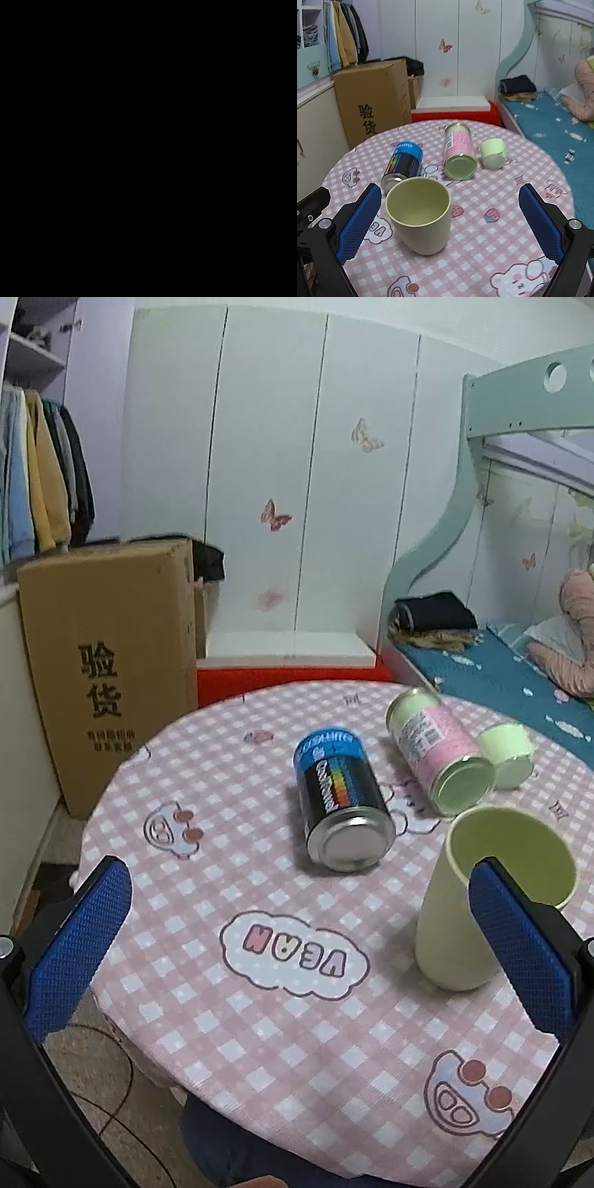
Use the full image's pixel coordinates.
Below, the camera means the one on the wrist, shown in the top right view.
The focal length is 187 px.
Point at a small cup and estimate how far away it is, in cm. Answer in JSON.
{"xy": [492, 152], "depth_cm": 38.6}
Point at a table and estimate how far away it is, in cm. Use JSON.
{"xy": [480, 245], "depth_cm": 25.2}
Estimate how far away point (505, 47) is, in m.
1.610
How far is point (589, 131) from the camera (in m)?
1.102
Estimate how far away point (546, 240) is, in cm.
7.1
